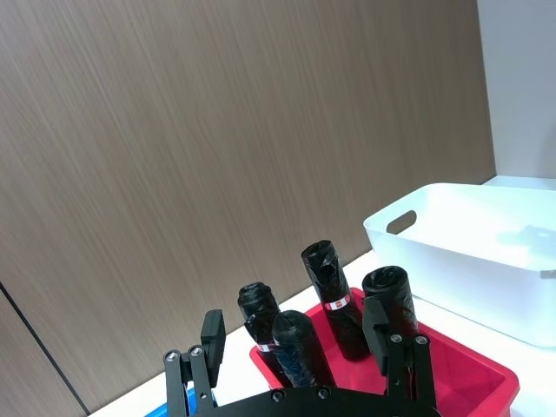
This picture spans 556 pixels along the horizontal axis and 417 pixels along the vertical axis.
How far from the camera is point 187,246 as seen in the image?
1.776 ft

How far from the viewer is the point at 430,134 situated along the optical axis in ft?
2.388

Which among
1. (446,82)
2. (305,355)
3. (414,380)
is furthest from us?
(446,82)

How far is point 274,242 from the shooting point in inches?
24.01

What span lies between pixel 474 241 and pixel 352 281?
22.5 cm

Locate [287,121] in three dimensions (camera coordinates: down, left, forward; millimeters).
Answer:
(-141, -13, 587)

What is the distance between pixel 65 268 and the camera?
0.468 meters

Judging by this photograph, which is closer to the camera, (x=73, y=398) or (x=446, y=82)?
(x=73, y=398)

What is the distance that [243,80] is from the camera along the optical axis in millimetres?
544

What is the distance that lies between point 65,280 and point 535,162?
90.8cm

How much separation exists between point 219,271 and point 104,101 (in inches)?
12.13

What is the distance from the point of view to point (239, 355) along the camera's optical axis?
535 millimetres

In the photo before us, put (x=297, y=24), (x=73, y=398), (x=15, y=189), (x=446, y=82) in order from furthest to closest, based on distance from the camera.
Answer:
(x=446, y=82) → (x=297, y=24) → (x=73, y=398) → (x=15, y=189)

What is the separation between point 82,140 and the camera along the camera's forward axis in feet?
1.508

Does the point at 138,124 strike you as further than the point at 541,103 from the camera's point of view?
No

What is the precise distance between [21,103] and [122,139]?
122 mm

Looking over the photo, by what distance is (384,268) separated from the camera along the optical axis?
1.134 ft

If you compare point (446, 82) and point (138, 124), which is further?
point (446, 82)

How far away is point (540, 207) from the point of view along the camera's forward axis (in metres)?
0.488

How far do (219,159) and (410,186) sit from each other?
0.419 m

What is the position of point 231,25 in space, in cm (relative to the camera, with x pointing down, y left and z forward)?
(-27.4, 7.3, 52.3)

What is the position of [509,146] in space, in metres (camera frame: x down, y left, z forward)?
(-0.129, -0.521, 0.767)

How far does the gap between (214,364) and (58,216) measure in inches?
16.09
